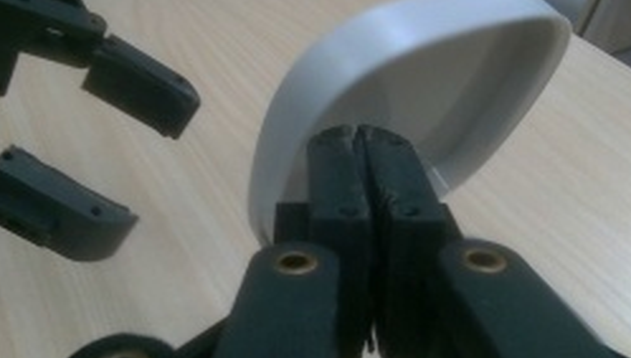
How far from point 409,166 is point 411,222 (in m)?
0.018

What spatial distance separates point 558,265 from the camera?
0.986 feet

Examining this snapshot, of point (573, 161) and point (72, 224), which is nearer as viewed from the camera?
point (72, 224)

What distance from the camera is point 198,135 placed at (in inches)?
13.08

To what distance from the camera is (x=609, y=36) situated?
1727 millimetres

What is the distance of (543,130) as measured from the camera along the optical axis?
38.7 centimetres

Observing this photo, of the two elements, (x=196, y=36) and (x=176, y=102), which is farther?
(x=196, y=36)

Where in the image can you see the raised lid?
(401, 97)

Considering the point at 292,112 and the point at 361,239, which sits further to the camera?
the point at 292,112

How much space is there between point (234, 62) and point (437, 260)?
1.118 ft

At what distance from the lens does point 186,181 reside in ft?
1.000

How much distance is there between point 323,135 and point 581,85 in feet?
1.305

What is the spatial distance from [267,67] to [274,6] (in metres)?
0.092

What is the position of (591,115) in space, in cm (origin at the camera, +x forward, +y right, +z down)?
(40.8, 20.4, -4.7)

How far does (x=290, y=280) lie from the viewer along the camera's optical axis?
0.068 metres

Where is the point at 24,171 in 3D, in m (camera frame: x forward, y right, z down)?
(0.144, -0.077, -0.002)

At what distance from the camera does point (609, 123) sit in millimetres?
406

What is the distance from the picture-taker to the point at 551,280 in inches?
11.49
